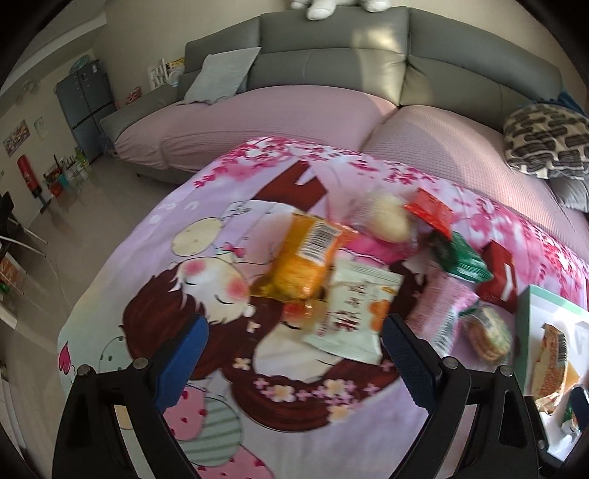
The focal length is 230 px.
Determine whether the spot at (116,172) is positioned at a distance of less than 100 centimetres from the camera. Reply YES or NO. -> NO
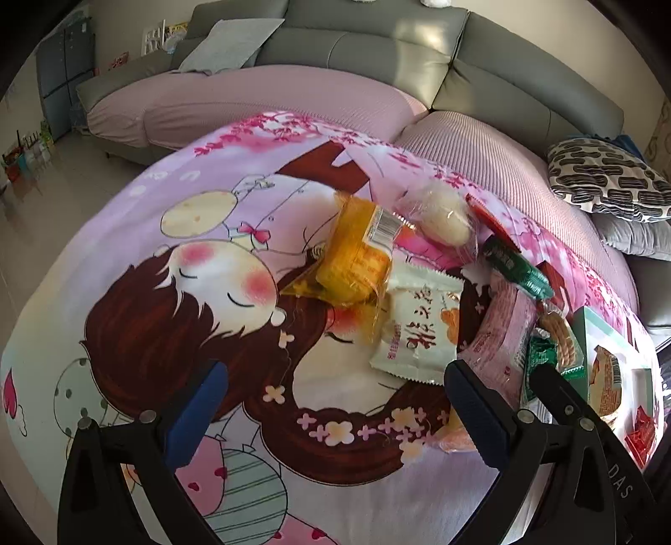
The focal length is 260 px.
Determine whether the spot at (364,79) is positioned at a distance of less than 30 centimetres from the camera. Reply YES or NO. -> NO
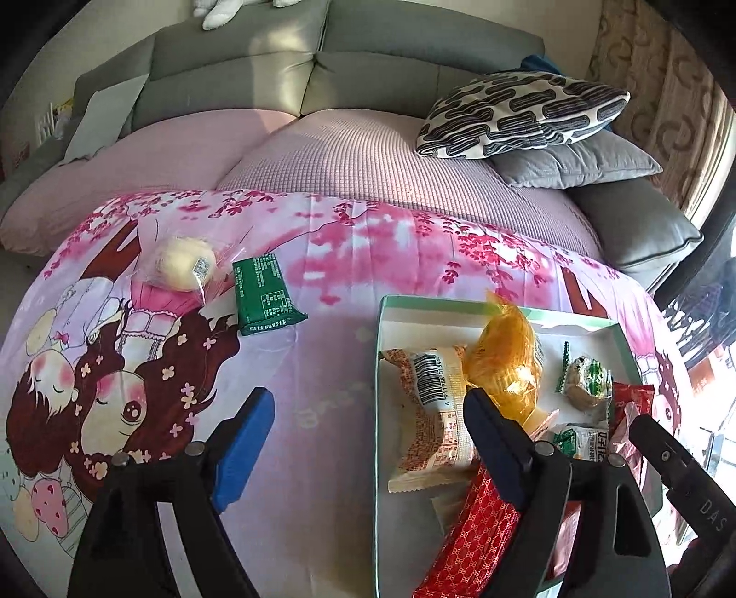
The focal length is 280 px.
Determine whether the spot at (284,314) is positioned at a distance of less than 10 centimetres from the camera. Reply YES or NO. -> NO
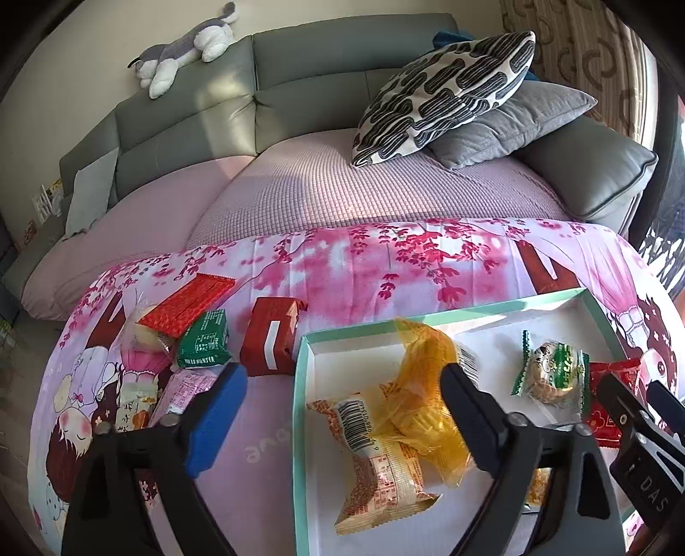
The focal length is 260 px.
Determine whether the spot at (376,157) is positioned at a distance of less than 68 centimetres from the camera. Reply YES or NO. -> YES
